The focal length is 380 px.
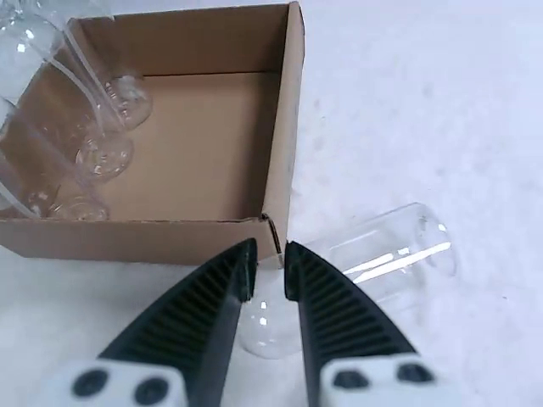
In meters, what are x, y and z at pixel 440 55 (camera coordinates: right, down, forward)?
(0.123, -0.112, 0.291)

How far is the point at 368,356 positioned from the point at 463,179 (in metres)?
0.175

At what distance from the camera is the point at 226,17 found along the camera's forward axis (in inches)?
10.12

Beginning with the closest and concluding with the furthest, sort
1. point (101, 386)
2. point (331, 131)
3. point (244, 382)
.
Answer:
point (101, 386) < point (244, 382) < point (331, 131)

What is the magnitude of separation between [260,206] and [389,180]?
0.080 m

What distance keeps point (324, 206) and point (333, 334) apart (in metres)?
0.136

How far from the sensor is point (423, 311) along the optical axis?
18.6 centimetres

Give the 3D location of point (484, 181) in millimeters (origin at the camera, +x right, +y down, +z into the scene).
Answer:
(120, -13, 223)

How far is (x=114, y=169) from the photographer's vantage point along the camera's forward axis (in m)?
0.255

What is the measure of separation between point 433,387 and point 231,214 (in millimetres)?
170

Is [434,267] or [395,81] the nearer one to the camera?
[434,267]

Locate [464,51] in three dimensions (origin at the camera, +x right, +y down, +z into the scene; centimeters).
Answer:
(14.1, -11.6, 29.1)

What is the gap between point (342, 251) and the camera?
0.207 meters

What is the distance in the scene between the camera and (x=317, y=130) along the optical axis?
10.24 inches

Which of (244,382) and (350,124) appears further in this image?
(350,124)

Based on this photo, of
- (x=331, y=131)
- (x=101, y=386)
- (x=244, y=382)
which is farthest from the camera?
(x=331, y=131)

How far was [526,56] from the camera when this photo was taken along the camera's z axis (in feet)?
0.923

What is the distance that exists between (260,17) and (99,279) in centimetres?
19.3

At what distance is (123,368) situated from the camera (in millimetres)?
77

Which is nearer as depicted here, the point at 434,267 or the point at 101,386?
the point at 101,386

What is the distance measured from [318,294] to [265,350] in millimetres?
86

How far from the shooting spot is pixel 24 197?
223mm

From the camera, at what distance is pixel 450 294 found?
0.189 metres
